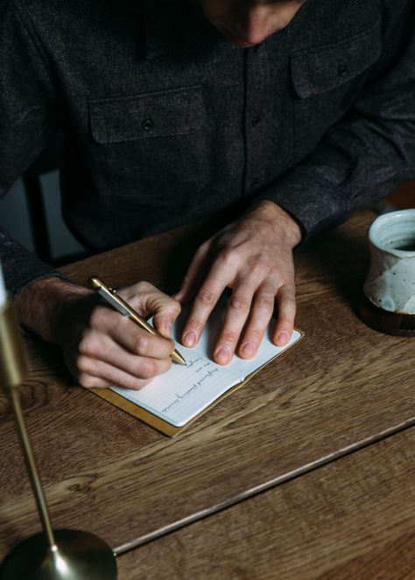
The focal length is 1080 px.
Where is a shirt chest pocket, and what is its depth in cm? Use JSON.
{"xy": [329, 83], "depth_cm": 133.6}
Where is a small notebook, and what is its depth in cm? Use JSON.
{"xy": [192, 380], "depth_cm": 99.1}
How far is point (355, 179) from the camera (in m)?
1.29
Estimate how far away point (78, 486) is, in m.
0.90
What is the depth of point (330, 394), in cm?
97.0
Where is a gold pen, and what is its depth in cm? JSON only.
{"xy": [128, 311], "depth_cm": 98.3}
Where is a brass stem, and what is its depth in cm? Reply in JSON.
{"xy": [31, 467], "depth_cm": 77.8}
